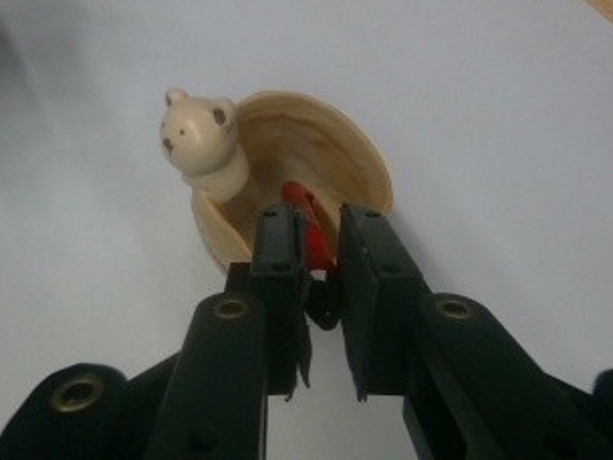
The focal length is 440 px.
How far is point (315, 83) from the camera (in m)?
0.27
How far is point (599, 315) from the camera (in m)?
0.22
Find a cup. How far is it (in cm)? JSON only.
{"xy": [305, 144], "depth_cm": 19.6}
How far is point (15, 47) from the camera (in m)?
0.28
